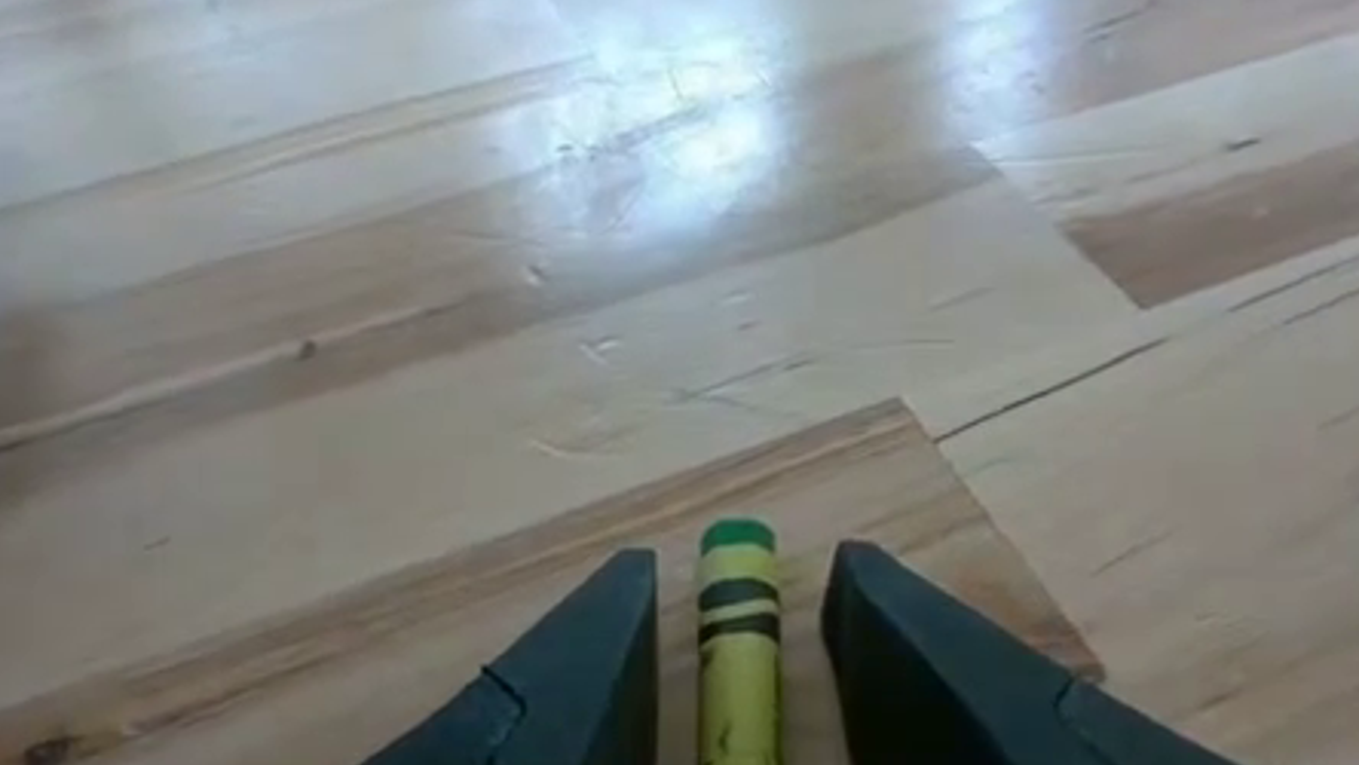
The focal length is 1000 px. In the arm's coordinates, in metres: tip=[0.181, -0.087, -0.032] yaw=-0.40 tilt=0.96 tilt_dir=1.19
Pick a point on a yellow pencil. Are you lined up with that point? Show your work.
Yellow pencil: pixel (739, 763)
Going straight down, the gripper lands at: (760, 603)
Offset right in the picture ~ -0.004 m
Offset up in the picture ~ -0.021 m
Picture right, in the arm's axes = (cos(yaw), sin(yaw)) = (cos(-0.40), sin(-0.40)) = (0.921, -0.389)
Picture up, in the arm's axes = (-sin(yaw), cos(yaw)) = (0.389, 0.921)
Move = offset right * picture right + offset up * picture up = -0.004 * (0.921, -0.389) + (-0.021) * (0.389, 0.921) = (-0.012, -0.018) m
Goal = tip + move = (0.181, -0.087) + (-0.012, -0.018) = (0.169, -0.105) m
Length of the move = sqrt((-0.012)**2 + (-0.018)**2) = 0.022 m
Lined up (within 0.02 m)? 0.022 >= 0.02, so no
